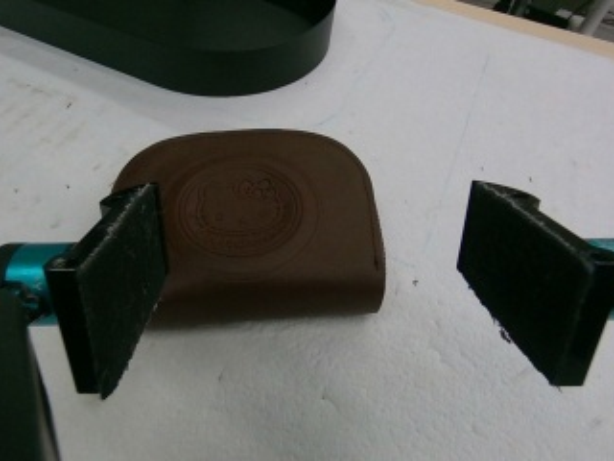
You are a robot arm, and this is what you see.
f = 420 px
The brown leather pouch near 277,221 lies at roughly 6.4 in from the camera.
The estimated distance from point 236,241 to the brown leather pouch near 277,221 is 0.7 in.
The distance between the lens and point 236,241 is 6.2 in.
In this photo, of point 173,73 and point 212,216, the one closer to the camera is point 212,216.
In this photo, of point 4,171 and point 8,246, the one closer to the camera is point 8,246.
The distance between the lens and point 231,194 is 6.7 in.
